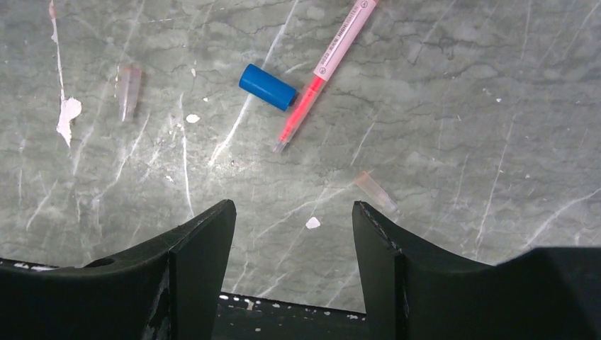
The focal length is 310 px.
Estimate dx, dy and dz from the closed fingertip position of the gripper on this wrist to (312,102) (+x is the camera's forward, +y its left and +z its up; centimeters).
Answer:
(3.5, -0.9, 5.8)

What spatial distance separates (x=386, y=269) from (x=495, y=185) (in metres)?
0.15

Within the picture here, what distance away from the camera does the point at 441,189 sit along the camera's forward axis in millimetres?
205

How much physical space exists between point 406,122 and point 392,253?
127 mm

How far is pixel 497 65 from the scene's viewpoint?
0.18 metres

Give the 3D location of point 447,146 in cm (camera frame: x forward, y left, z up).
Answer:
(19.5, -9.0, 1.4)

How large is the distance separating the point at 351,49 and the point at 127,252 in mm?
152

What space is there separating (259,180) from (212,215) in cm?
9.0

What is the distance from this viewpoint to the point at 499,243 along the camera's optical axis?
216 mm

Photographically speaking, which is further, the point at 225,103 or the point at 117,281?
the point at 225,103

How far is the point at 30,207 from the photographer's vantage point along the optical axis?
22.2cm

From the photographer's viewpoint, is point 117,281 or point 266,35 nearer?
point 117,281

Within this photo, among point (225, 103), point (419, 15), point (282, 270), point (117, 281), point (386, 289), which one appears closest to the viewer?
point (117, 281)

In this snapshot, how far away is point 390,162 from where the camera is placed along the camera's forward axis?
0.20 meters

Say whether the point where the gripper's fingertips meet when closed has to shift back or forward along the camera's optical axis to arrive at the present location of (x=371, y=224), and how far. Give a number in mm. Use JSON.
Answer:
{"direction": "back", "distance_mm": 43}

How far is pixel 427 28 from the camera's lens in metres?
0.17

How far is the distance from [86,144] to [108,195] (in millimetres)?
38

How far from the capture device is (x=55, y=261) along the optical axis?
0.779 feet

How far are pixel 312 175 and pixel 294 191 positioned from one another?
0.056 feet

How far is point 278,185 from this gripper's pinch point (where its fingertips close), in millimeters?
61

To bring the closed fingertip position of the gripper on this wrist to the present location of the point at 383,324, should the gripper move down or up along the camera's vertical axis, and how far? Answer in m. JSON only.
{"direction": "down", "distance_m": 0.028}

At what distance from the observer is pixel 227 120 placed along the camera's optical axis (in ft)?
0.64

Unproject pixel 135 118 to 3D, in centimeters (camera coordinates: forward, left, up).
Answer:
(19.7, 11.0, 3.2)

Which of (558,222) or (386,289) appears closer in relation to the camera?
(386,289)

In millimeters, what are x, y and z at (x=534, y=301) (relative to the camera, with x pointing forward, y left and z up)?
(36, -27, -16)

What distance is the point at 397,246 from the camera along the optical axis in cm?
8.7

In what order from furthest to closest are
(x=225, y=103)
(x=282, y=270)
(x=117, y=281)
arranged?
(x=282, y=270)
(x=225, y=103)
(x=117, y=281)
